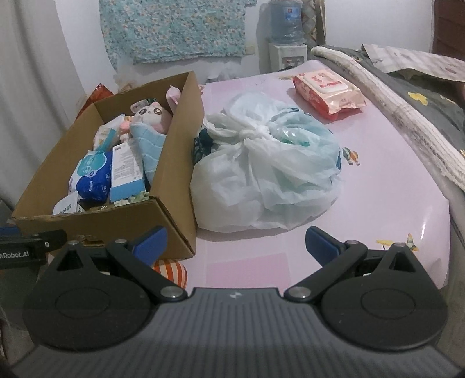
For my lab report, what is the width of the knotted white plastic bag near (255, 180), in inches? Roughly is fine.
approx. 7 in
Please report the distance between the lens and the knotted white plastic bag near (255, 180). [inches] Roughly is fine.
approx. 9 in
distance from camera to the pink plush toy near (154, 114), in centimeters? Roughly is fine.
approx. 43 cm
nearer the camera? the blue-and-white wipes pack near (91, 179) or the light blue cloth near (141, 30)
the blue-and-white wipes pack
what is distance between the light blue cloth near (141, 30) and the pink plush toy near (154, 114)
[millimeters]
approx. 1486 mm
